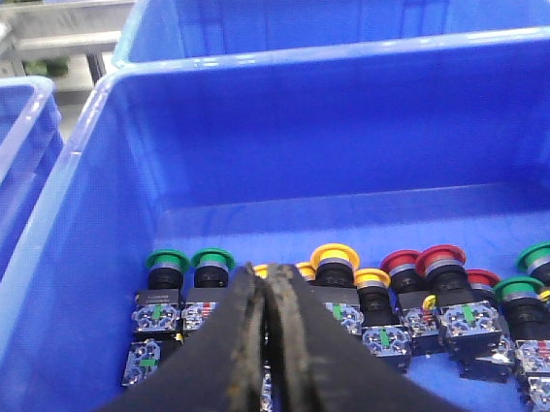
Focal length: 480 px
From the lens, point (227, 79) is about 39.4 centimetres away.
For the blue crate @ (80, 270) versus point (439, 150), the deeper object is point (439, 150).
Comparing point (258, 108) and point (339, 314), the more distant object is point (258, 108).
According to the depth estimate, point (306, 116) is 42.2 centimetres from the camera.
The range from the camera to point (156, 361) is 34.6 centimetres.
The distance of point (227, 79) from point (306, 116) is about 7.7 centimetres.
